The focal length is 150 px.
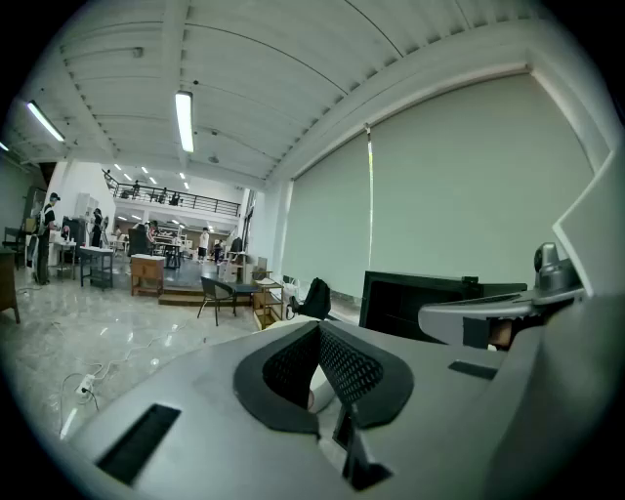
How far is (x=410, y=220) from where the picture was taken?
967mm

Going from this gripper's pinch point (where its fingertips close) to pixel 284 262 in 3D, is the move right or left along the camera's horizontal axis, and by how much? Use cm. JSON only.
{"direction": "left", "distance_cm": 55.1}

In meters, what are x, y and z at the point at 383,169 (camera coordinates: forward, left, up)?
(1.174, -0.602, 0.727)

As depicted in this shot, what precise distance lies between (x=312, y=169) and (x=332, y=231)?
46.84 inches

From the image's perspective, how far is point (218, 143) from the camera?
190.7 cm

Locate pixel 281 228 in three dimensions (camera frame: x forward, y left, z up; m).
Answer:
(2.575, 0.619, 0.388)

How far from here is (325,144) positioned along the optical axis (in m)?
1.712

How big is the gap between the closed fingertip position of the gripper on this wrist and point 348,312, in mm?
1950

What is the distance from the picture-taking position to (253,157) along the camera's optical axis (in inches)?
95.41

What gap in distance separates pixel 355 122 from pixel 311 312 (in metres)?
2.136

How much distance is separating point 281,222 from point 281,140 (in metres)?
1.376

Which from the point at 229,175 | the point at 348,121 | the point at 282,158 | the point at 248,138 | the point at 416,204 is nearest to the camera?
the point at 416,204

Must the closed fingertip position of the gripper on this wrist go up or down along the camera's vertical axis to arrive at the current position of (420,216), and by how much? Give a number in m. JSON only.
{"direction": "up", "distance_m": 0.291}

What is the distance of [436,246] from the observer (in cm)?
81.2

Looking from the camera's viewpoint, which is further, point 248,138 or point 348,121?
point 248,138

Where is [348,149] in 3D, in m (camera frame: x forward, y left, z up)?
(1.550, -0.376, 1.194)

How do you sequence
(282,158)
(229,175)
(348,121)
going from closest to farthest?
(348,121) < (282,158) < (229,175)

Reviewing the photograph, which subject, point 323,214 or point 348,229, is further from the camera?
point 323,214

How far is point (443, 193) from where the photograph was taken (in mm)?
775

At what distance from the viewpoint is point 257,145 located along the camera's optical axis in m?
2.085

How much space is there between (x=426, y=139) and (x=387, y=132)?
43.7 centimetres

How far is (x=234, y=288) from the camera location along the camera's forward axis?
2375 mm

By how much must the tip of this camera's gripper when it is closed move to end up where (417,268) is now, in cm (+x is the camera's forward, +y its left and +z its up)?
(79.0, -68.6, -7.3)

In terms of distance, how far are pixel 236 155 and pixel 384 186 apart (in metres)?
2.684

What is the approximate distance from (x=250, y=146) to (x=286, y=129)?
0.781 m

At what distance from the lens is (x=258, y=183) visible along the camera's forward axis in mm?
3254

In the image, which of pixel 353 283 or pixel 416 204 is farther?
pixel 353 283
